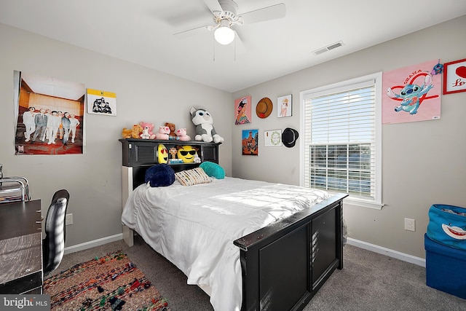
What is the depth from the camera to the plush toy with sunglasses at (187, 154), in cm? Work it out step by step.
Opposite edges: (176, 154), (197, 154)
Real size parallel to the image plane ≈ 33.7 cm
Size in the image = 197 - 176 = 21 px
Focal length ≈ 200 px
Distance = focal length · real size / size in the image = 200 · 33.7 / 21 = 321.0 cm
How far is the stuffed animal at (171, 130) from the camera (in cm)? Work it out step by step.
Opposite edges: (167, 122), (174, 139)
Real size parallel to the image plane ≈ 29.1 cm
Size in the image = √((174 - 167)² + (139 - 122)²) = 18 px
Distance = focal length · real size / size in the image = 200 · 29.1 / 18 = 323.3 cm
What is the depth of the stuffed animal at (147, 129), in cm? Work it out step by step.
Opposite edges: (147, 122), (147, 138)
Real size parallel to the image plane ≈ 23.2 cm
Size in the image = 138 - 122 = 16 px
Distance = focal length · real size / size in the image = 200 · 23.2 / 16 = 290.0 cm
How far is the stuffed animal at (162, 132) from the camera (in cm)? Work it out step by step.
Opposite edges: (155, 134), (169, 134)
Real size parallel to the image plane ≈ 20.8 cm
Size in the image = 169 - 155 = 14 px
Distance = focal length · real size / size in the image = 200 · 20.8 / 14 = 297.1 cm
